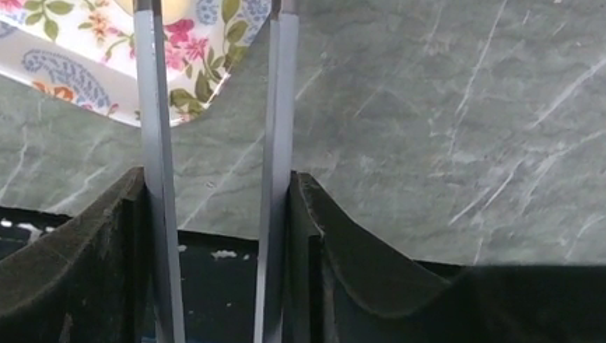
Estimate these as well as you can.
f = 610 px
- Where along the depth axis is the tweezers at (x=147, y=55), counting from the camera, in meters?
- About 0.131 m
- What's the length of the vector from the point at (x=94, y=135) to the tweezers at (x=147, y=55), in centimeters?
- About 10.2 cm
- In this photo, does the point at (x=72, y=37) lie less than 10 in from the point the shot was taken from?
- Yes
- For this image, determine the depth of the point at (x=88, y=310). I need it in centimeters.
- About 8.4 cm
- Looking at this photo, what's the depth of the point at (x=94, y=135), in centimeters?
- About 22.3 cm
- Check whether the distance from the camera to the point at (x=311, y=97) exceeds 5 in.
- Yes
